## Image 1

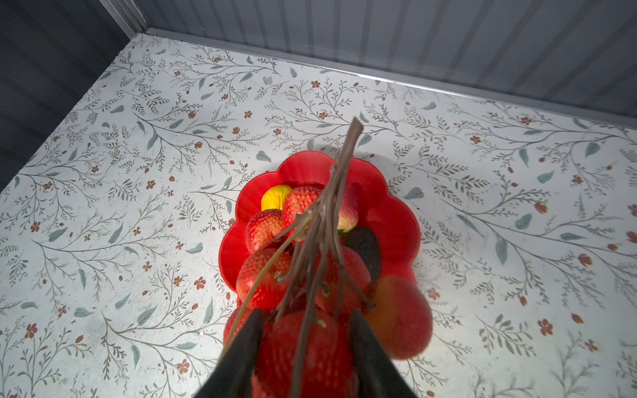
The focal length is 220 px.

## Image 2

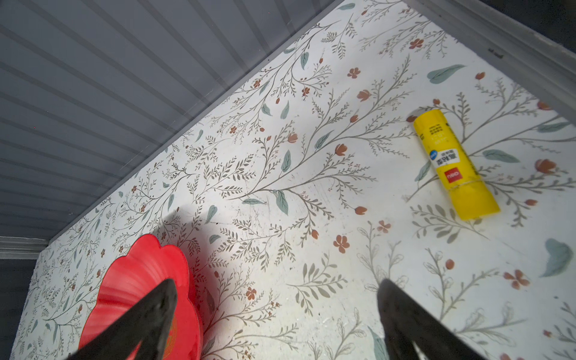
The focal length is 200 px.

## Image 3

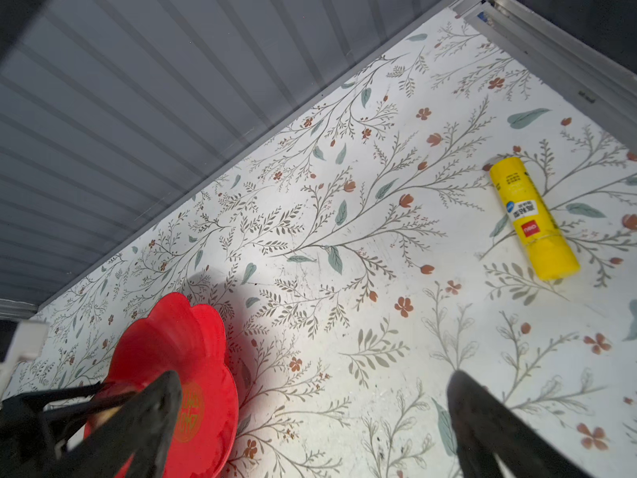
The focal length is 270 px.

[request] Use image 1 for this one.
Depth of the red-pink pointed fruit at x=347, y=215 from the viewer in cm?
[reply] 29.1
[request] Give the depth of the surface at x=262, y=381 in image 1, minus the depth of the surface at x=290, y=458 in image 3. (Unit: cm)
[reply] -18.8
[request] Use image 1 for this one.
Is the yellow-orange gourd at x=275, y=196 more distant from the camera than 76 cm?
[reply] no
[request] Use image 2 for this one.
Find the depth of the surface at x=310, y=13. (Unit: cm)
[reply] 37.6
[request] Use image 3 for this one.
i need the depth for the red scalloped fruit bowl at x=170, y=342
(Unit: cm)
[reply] 37.1
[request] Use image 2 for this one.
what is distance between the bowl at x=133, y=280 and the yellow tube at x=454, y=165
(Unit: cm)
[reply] 45.6
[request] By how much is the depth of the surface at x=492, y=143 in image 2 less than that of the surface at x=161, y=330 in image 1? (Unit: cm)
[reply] 12.9
